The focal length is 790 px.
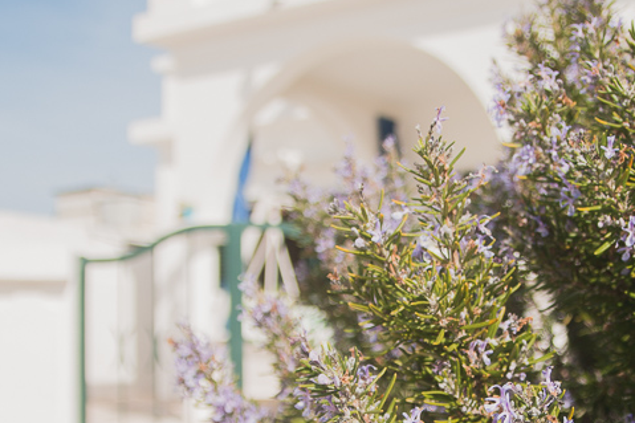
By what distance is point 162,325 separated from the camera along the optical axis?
28.7ft

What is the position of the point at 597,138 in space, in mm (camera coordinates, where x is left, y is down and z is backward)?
(-439, -115, -1207)

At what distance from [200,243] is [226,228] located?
3686 mm

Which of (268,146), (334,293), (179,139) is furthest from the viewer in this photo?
(268,146)

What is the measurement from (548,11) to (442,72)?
7.99 meters

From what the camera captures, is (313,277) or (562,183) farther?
(313,277)

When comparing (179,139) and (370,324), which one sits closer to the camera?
(370,324)

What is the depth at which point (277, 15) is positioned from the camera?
26.7 feet

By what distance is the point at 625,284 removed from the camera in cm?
128

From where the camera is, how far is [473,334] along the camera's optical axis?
115 centimetres

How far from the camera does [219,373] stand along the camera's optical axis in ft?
5.33

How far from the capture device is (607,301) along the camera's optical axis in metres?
1.33

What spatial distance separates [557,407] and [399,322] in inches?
10.4

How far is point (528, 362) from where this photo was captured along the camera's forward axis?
1.19m

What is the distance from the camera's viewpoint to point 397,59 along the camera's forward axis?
29.5 ft

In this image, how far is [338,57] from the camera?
9.02 m

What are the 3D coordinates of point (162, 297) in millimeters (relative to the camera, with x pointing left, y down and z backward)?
(1620, 924, -8654)

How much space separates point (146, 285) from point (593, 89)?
462 inches

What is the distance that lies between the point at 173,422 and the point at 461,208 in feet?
20.3

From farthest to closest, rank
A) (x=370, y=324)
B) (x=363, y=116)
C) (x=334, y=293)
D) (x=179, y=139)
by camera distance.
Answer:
(x=363, y=116), (x=179, y=139), (x=334, y=293), (x=370, y=324)

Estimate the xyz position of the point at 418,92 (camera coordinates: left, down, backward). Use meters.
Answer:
(-1.38, -1.61, -10.74)

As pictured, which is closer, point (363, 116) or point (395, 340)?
point (395, 340)

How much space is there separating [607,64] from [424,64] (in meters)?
7.99
